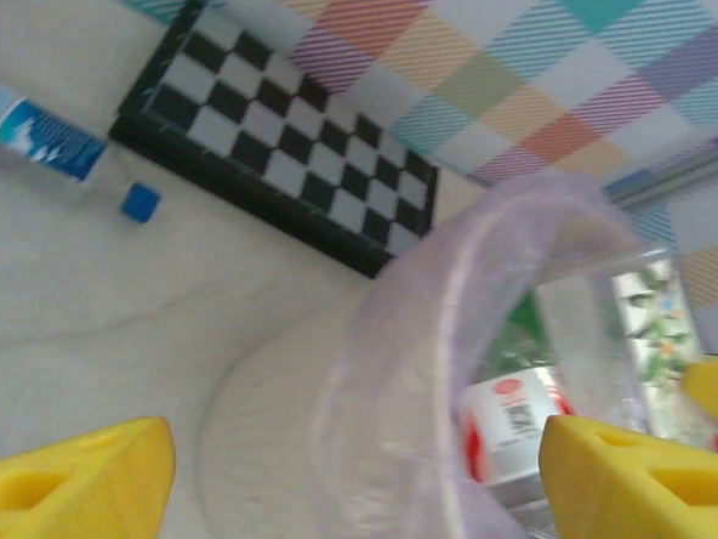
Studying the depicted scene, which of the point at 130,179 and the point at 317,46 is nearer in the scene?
the point at 130,179

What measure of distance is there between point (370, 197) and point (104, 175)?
0.911ft

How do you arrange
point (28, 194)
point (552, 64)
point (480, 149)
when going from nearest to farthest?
point (28, 194)
point (552, 64)
point (480, 149)

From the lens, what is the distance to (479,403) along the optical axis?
9.76 inches

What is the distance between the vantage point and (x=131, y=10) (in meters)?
0.48

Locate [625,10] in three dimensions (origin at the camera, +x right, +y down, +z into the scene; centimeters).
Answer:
(28.4, -27.6, 50.1)

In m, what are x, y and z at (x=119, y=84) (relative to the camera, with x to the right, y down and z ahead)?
(-0.228, -0.176, 0.445)

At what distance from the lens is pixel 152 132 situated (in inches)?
16.07

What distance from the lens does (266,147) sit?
474 millimetres

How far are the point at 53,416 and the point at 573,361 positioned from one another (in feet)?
1.14

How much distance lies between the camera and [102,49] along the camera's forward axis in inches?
17.54

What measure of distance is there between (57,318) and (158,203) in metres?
0.12

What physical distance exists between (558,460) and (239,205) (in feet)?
1.42

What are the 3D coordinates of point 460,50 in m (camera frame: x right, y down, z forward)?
(0.118, -0.256, 0.551)

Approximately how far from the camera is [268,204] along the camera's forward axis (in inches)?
18.57

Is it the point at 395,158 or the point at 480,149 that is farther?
the point at 480,149

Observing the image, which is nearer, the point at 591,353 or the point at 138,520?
the point at 138,520

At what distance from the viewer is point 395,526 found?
151mm

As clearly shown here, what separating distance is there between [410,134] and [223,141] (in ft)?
1.05

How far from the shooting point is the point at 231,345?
43.4 centimetres

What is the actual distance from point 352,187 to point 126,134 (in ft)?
0.76

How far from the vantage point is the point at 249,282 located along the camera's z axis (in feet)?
1.52

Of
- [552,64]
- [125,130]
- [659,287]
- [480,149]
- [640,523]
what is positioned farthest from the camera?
[480,149]
